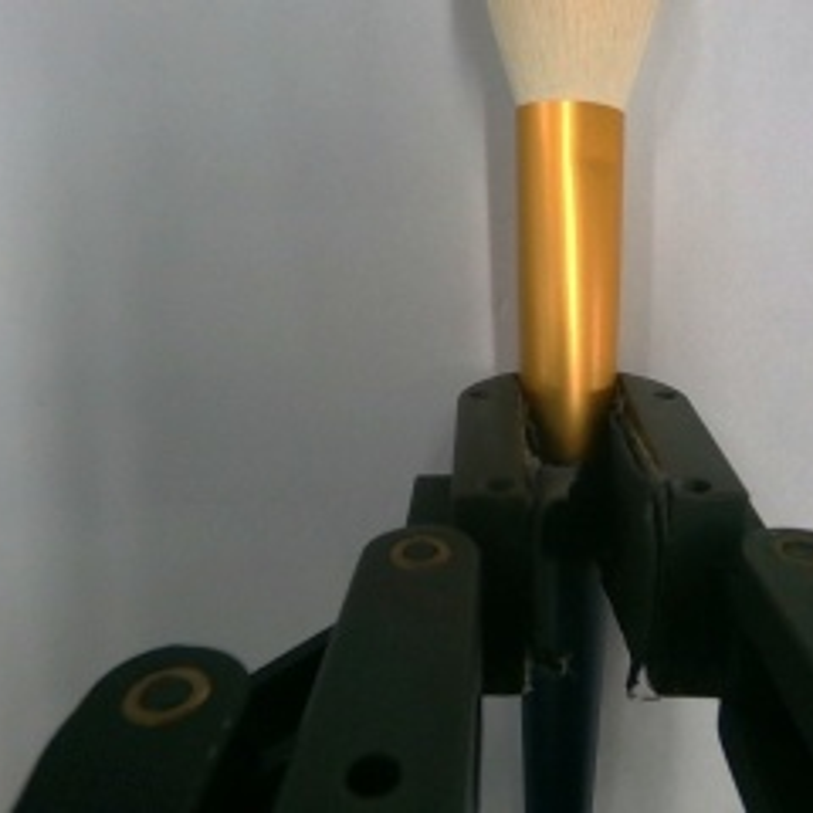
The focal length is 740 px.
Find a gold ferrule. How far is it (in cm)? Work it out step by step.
Location: (567, 130)
Edge pixels: (569, 103), (569, 462)
Span in the image = 462 − 103 = 359 px
Actual span ≈ 4.3 cm
Distance from the camera = focal length × actual span ÷ span in the image = 740 × 4.3 ÷ 359 = 8.9 cm
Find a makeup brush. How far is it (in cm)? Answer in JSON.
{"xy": [574, 42], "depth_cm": 8.3}
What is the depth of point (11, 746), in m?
0.121
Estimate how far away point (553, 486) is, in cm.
9.0
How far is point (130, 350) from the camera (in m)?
0.113
